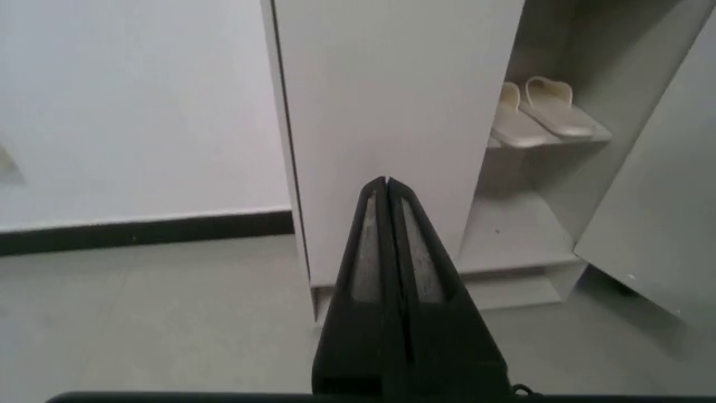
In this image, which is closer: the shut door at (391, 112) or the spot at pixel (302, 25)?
The spot at pixel (302, 25) is closest.

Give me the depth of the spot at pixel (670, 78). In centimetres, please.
Roughly 42.8 cm.

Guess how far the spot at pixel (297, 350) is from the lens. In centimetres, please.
About 61.8 cm.

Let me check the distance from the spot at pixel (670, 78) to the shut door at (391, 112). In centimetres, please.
That's roughly 34.3 cm.

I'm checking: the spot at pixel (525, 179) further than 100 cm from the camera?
no

